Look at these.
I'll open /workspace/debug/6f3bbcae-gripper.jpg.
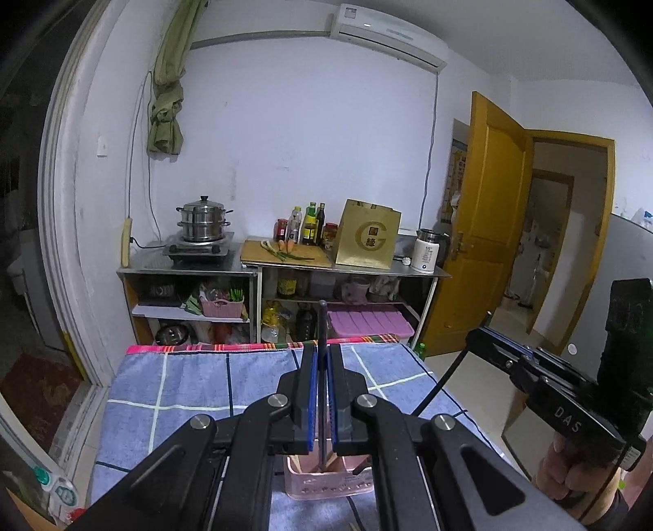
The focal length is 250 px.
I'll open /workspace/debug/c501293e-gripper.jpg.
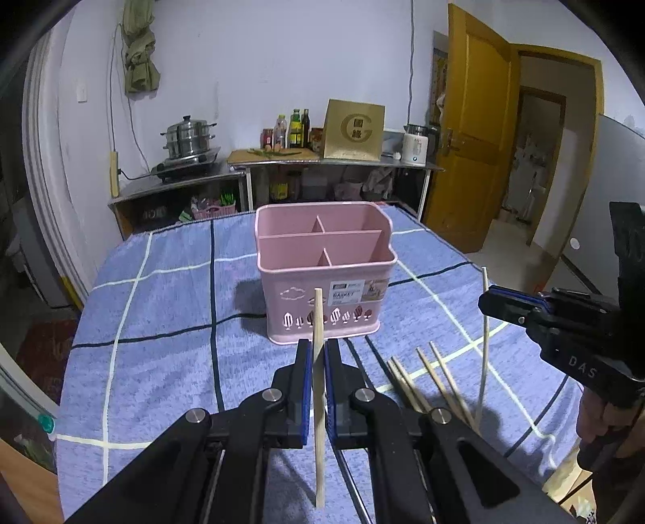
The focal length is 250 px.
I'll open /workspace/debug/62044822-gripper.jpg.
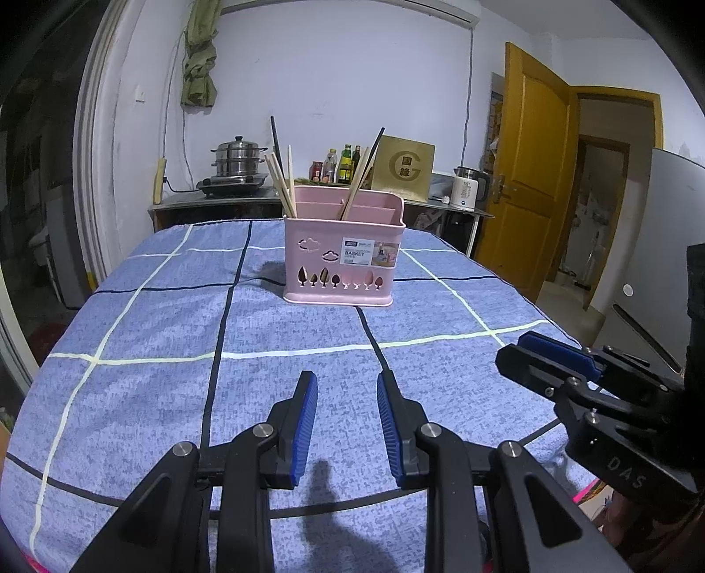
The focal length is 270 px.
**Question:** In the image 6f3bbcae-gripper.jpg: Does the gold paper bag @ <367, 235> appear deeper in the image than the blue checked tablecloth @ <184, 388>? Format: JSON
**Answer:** {"value": true}

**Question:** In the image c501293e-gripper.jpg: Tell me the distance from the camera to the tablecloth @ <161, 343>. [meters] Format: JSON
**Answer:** {"value_m": 0.275}

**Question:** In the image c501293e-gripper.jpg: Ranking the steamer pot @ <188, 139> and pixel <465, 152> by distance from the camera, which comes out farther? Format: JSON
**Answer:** {"value": "pixel <465, 152>"}

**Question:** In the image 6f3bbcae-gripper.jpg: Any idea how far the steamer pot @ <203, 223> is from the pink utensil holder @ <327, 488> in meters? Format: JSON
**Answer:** {"value_m": 1.197}

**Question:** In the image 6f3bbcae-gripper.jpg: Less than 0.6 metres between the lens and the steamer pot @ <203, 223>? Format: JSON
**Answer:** {"value": false}

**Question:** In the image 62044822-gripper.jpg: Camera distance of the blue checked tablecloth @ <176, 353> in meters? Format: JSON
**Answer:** {"value_m": 0.233}

